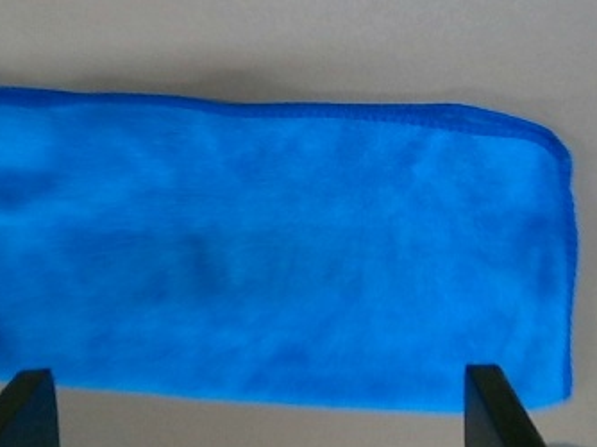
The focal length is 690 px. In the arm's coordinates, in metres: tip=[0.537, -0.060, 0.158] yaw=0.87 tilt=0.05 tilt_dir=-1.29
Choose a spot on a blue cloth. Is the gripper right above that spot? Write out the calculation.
Blue cloth: pixel (299, 254)
Where the gripper would land: (289, 203)
Offset right in the image ≈ 0.004 m
Offset up in the image ≈ -0.024 m
Image right, in the arm's axes = (cos(yaw), sin(yaw)) = (cos(0.87), sin(0.87)) = (0.645, 0.764)
Image up, in the arm's axes = (-sin(yaw), cos(yaw)) = (-0.764, 0.645)
Move = offset right · image right + offset up · image up = 0.004 · (0.645, 0.764) + (-0.024) · (-0.764, 0.645) = (0.021, -0.012) m
Goal = tip + move = (0.537, -0.060) + (0.021, -0.012) = (0.558, -0.072) m
Distance to move = √(0.021² + (-0.012)²) = 0.024 m
Lined up (within 0.02 m)? 0.024 ≥ 0.02, so no
